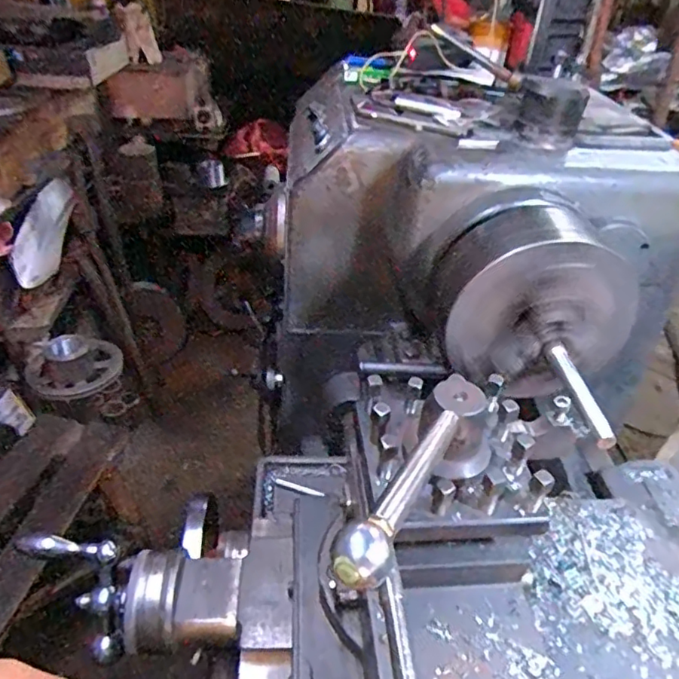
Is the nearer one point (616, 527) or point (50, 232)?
point (616, 527)

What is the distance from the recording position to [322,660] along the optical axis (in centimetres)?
47.2

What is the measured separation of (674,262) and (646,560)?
1.391 ft

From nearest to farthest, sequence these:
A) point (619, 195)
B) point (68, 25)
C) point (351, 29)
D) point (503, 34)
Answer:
point (619, 195), point (503, 34), point (68, 25), point (351, 29)

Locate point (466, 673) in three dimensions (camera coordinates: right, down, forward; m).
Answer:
(0.091, 0.241, 0.409)

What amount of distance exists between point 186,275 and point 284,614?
5.996 ft

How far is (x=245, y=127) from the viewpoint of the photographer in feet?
7.069

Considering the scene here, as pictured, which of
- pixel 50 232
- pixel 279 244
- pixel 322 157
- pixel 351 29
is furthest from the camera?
pixel 351 29

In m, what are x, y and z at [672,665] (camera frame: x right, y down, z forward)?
(0.284, 0.278, 0.488)

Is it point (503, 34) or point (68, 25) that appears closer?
point (503, 34)

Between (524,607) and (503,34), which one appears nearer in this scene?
(524,607)

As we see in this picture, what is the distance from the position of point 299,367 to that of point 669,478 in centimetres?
60.2

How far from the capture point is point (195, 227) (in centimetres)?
213.3

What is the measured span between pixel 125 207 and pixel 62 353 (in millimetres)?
784

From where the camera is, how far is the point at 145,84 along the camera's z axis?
6.272 ft

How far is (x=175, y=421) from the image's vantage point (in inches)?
75.87

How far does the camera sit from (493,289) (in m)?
0.637

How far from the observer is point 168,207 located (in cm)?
208.0

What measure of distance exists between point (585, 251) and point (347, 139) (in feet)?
1.218

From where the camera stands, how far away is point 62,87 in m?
1.601

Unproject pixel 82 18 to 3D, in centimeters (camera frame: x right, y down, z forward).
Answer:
(-77.5, -96.8, 169.6)

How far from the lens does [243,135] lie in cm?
216.0

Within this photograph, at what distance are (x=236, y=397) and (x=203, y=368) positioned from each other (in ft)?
0.540
